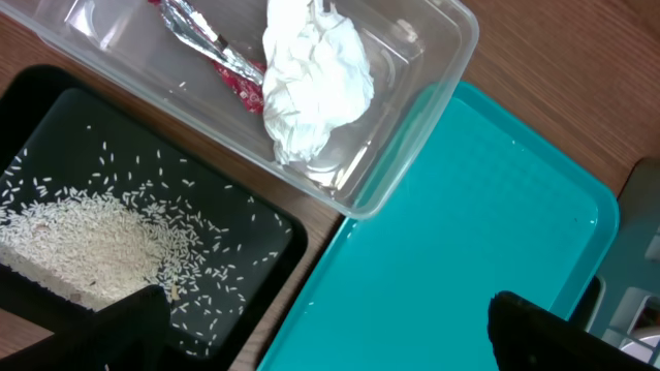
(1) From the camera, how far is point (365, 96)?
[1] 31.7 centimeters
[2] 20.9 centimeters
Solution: 1
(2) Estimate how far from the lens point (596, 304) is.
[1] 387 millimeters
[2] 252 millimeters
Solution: 1
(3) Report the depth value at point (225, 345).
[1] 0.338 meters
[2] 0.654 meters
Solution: 1
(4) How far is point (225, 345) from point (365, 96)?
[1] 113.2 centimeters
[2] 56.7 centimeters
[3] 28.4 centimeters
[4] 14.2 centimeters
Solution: 3
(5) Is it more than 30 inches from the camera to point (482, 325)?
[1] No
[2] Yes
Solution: 1
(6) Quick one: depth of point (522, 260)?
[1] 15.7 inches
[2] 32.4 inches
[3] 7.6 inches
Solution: 1
